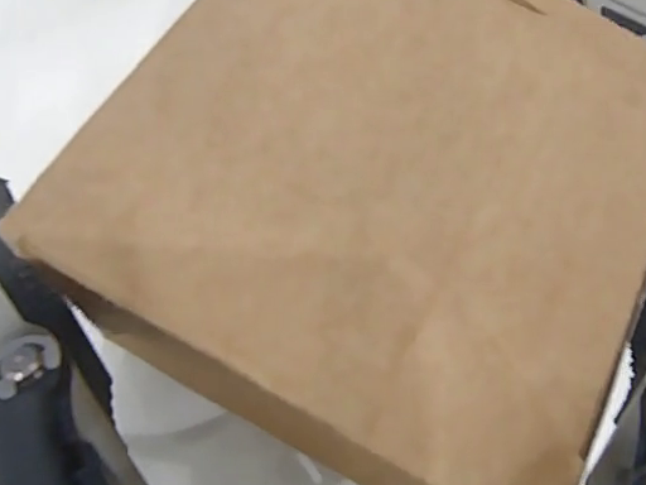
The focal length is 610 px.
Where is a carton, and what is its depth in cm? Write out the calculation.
Pixel: (372, 182)
Edge pixels: (143, 59), (627, 332)
Size in pixels = √((627 - 143)² + (332 - 59)²) = 556 px
Real size ≈ 8.5 cm
Distance from the camera = focal length · real size / size in pixels = 610 · 8.5 / 556 = 9.3 cm
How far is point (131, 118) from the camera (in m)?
0.089
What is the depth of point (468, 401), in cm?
8.0
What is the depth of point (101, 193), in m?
0.083
